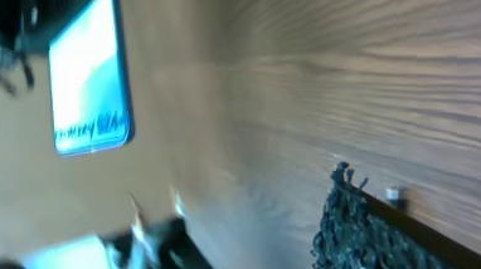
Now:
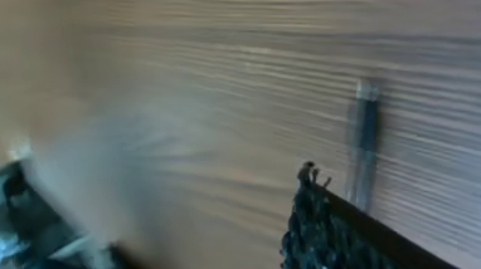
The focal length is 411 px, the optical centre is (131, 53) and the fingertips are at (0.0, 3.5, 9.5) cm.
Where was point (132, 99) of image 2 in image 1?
[264, 177]
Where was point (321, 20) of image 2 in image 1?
[368, 144]
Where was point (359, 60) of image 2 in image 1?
[390, 173]
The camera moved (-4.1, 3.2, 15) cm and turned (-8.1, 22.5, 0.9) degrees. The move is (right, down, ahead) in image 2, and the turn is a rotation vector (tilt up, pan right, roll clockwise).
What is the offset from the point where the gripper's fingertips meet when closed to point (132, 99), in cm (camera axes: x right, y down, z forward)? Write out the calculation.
Match in image 1: (264, 177)
Lens distortion: small
Without the rotation = (264, 177) rotated by (8.1, -22.5, -0.9) degrees = (98, 110)
Disparity in x = 98 - 132 = -34 px
Pixels from centre = 98 - 131 = -33 px
Depth = (focal length · move right - pixels from centre · move ahead) / disparity = (411 · (-4.1) - (-33) · 15) / (-34) = (-1685.1 - (-495)) / (-34) = -1190.1 / (-34) = 35.0 cm
Right of the camera = (x - centre x) · depth / focal length = (132 - 131) · 35.0 / 411 = 0.1 cm
Down from the camera = (y - centre y) · depth / focal length = (99 - 53) · 35.0 / 411 = 3.9 cm
Offset = (right, down, depth) - fingertips = (0.1, 3.9, 35.0) - (0.0, 3.5, 9.5) = (0.1, 0.4, 25.5) cm
Between the fingers? no
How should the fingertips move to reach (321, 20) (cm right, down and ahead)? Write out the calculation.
Match in image 1: (368, 144)
Lens distortion: small
Without the rotation = (368, 144) rotated by (8.1, -22.5, -0.9) degrees = (183, 74)
Disparity in x = 183 - 321 = -138 px
Pixels from centre = 183 - 131 = 52 px
Depth = (focal length · move right - pixels from centre · move ahead) / disparity = (411 · (-4.1) - 52 · 15) / (-138) = (-1685.1 - 780) / (-138) = -2465.1 / (-138) = 17.9 cm
Right of the camera = (x - centre x) · depth / focal length = (321 - 131) · 17.9 / 411 = 8.3 cm
Down from the camera = (y - centre y) · depth / focal length = (20 - 53) · 17.9 / 411 = -1.4 cm
Offset = (right, down, depth) - fingertips = (8.3, -1.4, 17.9) - (0.0, 3.5, 9.5) = (8.3, -4.9, 8.4) cm
Between the fingers? no
